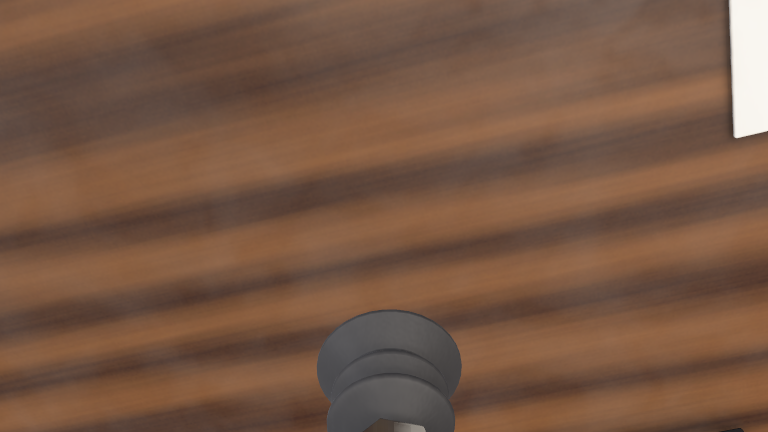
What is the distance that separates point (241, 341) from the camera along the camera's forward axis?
0.386m

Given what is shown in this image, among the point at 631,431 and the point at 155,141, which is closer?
the point at 155,141

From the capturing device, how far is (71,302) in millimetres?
374

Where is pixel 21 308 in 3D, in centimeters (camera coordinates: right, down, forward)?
(-19.2, 4.9, 37.5)

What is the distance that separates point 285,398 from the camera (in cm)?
40.3

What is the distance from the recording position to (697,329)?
0.386m

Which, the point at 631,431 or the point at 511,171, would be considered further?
the point at 631,431

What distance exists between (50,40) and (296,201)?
0.131 m

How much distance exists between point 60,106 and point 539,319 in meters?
0.262

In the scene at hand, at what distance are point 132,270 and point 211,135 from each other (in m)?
0.088

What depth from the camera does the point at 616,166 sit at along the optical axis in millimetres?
343

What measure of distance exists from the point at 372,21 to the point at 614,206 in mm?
150

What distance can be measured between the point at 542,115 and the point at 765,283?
0.157 metres

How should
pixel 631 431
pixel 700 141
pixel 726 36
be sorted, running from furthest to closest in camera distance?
1. pixel 631 431
2. pixel 700 141
3. pixel 726 36

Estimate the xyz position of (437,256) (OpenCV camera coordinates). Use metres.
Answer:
(0.028, 0.021, 0.364)

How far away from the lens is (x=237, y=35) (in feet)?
1.029

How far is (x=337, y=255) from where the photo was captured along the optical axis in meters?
0.363

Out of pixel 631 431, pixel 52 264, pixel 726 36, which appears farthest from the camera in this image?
pixel 631 431

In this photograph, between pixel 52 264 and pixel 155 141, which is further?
pixel 52 264

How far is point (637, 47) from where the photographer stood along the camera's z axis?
1.043 ft

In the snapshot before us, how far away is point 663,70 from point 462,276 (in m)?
0.139

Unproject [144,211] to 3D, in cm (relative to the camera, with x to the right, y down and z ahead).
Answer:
(-11.9, -0.2, 35.1)

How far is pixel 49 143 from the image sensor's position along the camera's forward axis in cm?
33.5
